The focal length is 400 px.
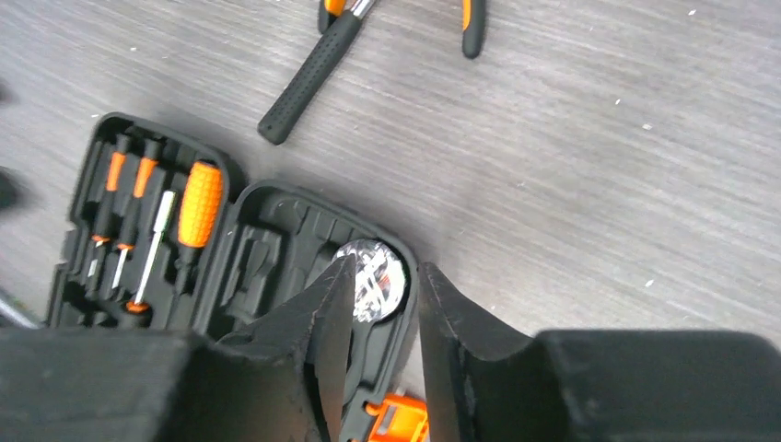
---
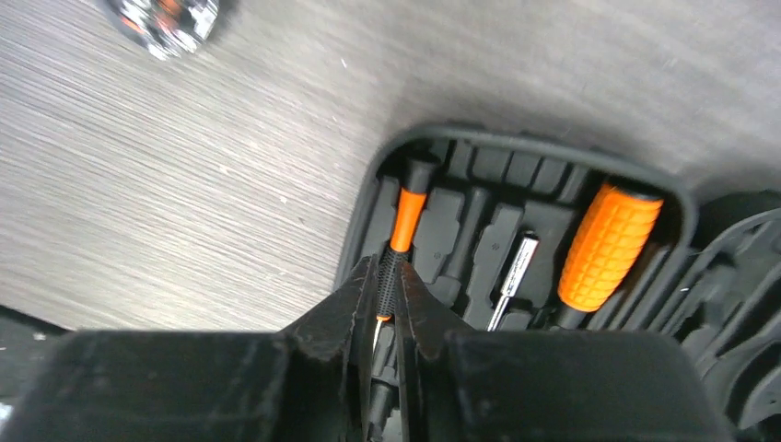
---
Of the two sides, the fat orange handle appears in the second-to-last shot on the left.
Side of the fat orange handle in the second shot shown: right.
